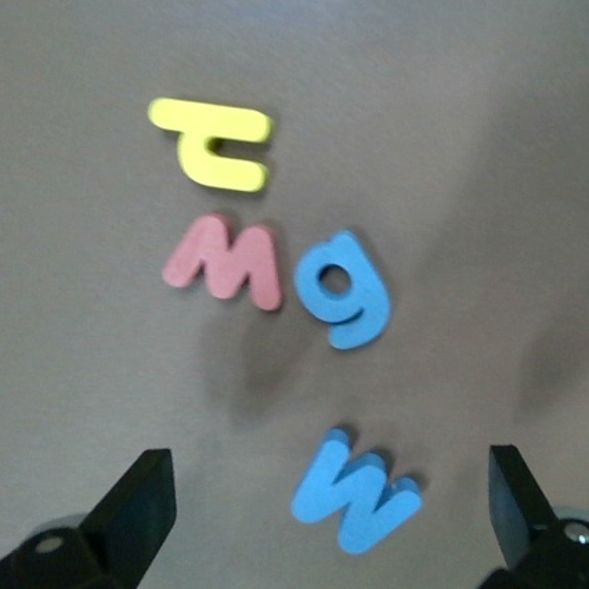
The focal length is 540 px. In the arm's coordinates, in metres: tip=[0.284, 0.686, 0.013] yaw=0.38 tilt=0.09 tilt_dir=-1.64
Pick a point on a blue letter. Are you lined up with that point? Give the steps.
Blue letter: at (357, 313)
Going straight down, the gripper lands at: (334, 442)
Gap right in the image ~ 0.008 m
Gap up in the image ~ 0.042 m
Image right, in the arm's axes = (cos(yaw), sin(yaw)) = (cos(0.38), sin(0.38)) = (0.929, 0.371)
Image up, in the arm's axes = (-sin(yaw), cos(yaw)) = (-0.371, 0.929)
Move = gap right * image right + gap up * image up = 0.008 * (0.929, 0.371) + 0.042 * (-0.371, 0.929) = (-0.008, 0.042) m
New position = tip + move = (0.284, 0.686) + (-0.008, 0.042) = (0.276, 0.728) m
Length of the move = sqrt((-0.008)**2 + 0.042**2) = 0.043 m
Lined up (within 0.02 m)? 0.043 >= 0.02, so no
